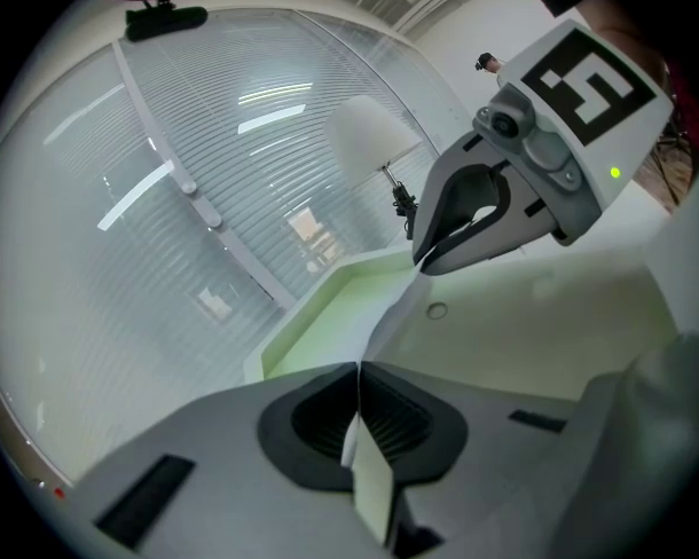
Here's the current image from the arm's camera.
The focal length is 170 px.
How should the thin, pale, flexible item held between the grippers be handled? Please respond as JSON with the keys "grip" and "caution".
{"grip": "hold it gently but securely by its edges or ends", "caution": "move the grippers slowly and in coordination to avoid tearing or creasing it"}

distance camera the tray near (319, 314)
Answer in centimeters. Roughly is fine.
It's roughly 36 cm from the lens.

How far is it from the point at (306, 294) over to the tray near (319, 314)? Answer in centimeters. Roughly is fine.
They're about 5 cm apart.

From where this photo was taken, how far away is the point at (485, 338)? Answer in centimeters. Roughly is fine.
14 cm, roughly.

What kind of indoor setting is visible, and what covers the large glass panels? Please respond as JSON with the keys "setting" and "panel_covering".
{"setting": "a bright indoor room resembling an office or laboratory", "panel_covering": "horizontal slatted blinds"}

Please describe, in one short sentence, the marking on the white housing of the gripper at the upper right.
It bears a black square marker with a blocky white pattern inside, resembling a fiducial tag.

Which is the far one, the point at (340, 285) or the point at (434, 182)?
The point at (340, 285) is farther.

